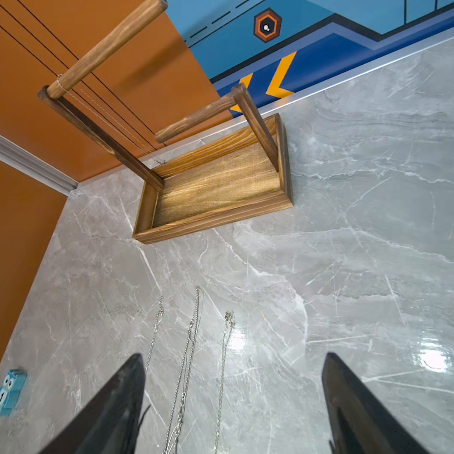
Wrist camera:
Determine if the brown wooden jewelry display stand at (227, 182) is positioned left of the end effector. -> Yes.
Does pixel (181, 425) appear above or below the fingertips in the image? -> In the image, pixel (181, 425) is below the fingertips.
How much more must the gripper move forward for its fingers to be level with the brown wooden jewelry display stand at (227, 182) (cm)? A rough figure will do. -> I'd say 39 centimeters.
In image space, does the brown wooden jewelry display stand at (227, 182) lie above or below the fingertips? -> The brown wooden jewelry display stand at (227, 182) appears above the fingertips in the image.
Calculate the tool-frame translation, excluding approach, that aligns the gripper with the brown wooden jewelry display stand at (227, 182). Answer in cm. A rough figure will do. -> It's 1 centimeter left and 6 centimeters down in the gripper's frame.
